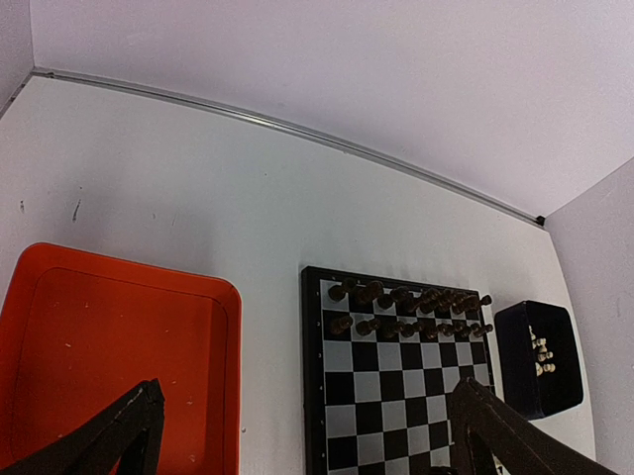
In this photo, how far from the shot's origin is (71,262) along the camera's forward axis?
0.236m

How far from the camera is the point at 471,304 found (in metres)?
0.412

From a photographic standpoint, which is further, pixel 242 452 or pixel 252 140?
pixel 252 140

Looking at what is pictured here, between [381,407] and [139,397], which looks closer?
[139,397]

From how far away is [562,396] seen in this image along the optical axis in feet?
1.414

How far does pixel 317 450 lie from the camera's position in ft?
0.841

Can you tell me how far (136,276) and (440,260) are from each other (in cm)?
40.0

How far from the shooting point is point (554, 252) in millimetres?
690

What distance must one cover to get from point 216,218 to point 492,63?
0.427 m

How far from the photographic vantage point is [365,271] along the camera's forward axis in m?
0.396

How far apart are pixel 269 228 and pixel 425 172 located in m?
0.353

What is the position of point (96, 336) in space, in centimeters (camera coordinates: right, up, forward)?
(-17.9, -9.1, 23.7)

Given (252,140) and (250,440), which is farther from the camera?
(252,140)

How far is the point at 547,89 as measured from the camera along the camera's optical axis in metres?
0.416

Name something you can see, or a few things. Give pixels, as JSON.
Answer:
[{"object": "blue tray", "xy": [535, 361]}]

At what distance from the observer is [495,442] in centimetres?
6.4

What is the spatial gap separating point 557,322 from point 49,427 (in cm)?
74.0

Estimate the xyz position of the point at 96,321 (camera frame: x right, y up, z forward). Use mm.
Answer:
(-181, -78, 243)
